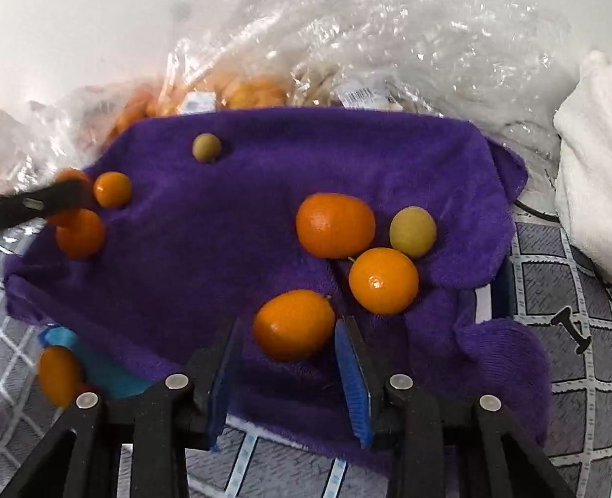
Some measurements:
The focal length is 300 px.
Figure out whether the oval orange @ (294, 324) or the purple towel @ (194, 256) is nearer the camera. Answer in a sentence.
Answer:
Measured from the camera, the closer of the purple towel @ (194, 256) and the oval orange @ (294, 324) is the oval orange.
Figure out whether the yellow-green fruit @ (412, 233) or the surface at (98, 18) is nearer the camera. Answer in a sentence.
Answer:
Measured from the camera, the closer of the surface at (98, 18) and the yellow-green fruit @ (412, 233) is the yellow-green fruit @ (412, 233).
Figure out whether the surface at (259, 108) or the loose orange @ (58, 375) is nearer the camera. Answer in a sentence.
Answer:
Measured from the camera, the closer of the loose orange @ (58, 375) and the surface at (259, 108) is the loose orange @ (58, 375).
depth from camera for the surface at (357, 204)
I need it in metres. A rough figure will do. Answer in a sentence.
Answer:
The surface at (357, 204) lies at roughly 0.15 metres from the camera.
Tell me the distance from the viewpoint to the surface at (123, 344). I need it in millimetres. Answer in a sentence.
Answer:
Seen from the camera, the surface at (123, 344) lies at a depth of 119 millimetres.
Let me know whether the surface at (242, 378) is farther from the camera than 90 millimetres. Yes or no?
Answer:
Yes.
